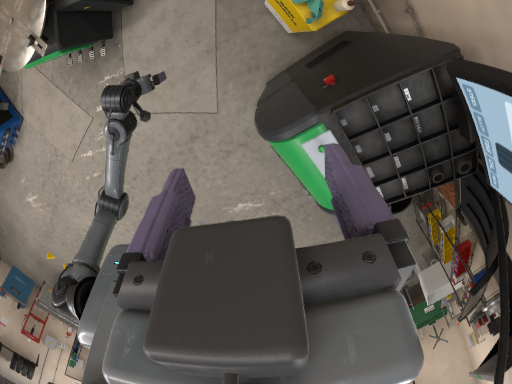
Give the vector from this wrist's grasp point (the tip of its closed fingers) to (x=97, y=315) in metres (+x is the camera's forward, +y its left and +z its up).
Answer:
(0.192, 0.322, -0.264)

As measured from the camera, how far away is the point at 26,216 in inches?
95.37

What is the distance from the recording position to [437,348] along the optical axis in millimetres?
2937

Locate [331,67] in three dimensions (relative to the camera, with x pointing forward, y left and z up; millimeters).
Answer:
(931, -348, 574)

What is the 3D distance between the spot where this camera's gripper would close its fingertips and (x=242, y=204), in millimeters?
2102

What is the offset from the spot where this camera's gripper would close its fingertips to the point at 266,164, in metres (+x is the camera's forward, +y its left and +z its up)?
(1.819, -0.090, 0.221)

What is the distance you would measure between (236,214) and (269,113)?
1477mm

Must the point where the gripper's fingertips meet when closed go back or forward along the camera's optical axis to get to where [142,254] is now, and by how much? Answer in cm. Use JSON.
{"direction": "back", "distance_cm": 6.2}

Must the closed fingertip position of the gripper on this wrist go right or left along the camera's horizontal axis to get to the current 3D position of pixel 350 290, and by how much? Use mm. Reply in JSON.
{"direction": "right", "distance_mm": 27}

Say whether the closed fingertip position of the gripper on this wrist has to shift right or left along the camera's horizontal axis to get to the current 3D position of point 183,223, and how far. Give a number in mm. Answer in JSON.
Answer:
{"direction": "left", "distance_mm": 45}

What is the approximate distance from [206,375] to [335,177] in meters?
0.11

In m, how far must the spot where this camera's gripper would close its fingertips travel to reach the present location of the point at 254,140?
1.73

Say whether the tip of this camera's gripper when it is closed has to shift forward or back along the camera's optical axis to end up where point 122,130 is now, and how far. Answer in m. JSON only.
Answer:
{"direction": "forward", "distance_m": 0.330}

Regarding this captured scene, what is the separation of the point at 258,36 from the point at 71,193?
2572 mm

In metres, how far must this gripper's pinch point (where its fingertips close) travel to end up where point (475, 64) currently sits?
0.53

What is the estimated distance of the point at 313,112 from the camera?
2.395 feet

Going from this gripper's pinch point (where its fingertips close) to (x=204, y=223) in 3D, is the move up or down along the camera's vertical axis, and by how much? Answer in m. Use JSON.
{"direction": "down", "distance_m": 0.022}

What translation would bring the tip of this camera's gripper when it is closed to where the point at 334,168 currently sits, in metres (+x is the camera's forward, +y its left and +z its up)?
(-0.035, -0.043, 0.000)

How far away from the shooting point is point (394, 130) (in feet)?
2.27

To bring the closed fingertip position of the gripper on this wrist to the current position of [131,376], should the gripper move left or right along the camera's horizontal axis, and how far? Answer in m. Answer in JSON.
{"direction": "left", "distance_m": 0.035}
